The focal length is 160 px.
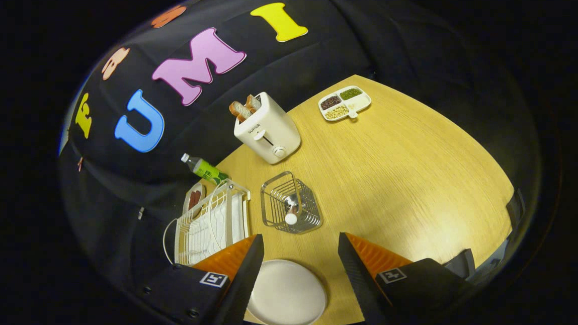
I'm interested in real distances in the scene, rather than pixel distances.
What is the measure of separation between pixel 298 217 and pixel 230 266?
16.3 centimetres

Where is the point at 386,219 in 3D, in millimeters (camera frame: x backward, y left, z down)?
(-216, -155, 104)

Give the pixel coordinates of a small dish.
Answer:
(194, 198)

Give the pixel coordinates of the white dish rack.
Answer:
(211, 224)

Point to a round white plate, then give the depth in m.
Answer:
[286,294], 0.211 m

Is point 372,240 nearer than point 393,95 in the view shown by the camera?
Yes

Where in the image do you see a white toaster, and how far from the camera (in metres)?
(267,130), 0.382 metres

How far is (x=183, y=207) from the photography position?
0.700 m

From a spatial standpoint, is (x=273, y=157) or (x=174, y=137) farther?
(x=174, y=137)

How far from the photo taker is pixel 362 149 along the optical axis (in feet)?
1.081

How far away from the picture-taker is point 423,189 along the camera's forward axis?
0.203 meters

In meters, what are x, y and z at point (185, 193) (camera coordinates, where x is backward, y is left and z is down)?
(-0.885, 0.661, 0.211)

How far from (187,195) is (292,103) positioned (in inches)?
29.03

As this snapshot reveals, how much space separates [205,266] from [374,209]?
25.8 centimetres

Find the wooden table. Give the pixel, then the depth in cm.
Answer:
(402, 176), 24.1 cm

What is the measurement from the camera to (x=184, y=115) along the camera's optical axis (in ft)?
1.958

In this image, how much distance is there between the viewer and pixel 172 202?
0.895 meters

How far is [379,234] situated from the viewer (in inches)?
8.17

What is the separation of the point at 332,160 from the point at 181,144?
0.709 meters

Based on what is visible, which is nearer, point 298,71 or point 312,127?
point 312,127

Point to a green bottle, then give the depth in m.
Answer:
(203,168), 0.495 m

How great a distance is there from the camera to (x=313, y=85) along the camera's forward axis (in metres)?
0.678

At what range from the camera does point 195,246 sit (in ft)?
1.553
